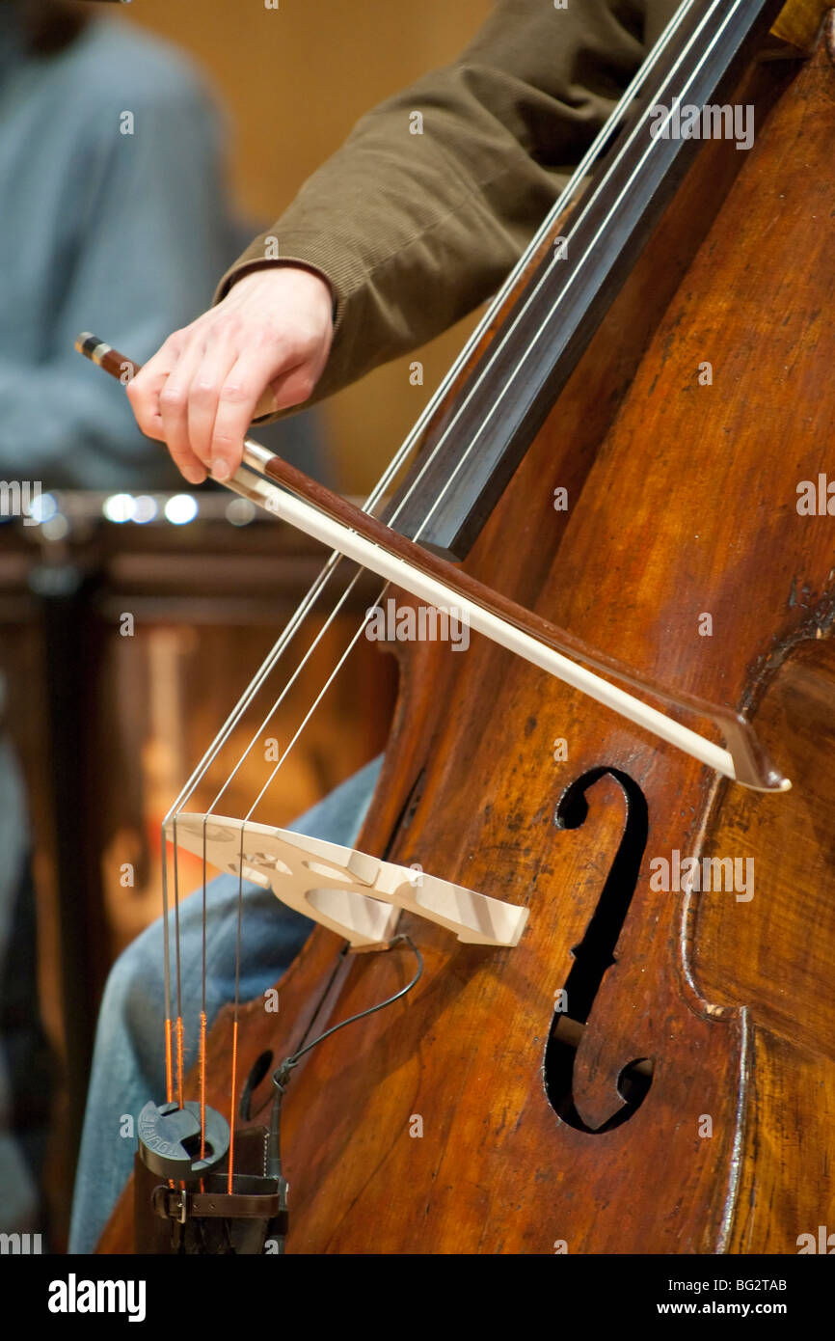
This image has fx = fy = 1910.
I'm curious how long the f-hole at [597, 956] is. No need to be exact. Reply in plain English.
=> Lengthwise, the f-hole at [597, 956] comes in at around 0.2 m.
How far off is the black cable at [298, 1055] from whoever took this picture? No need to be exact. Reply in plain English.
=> The camera sees the black cable at [298, 1055] at a depth of 1.3 m.
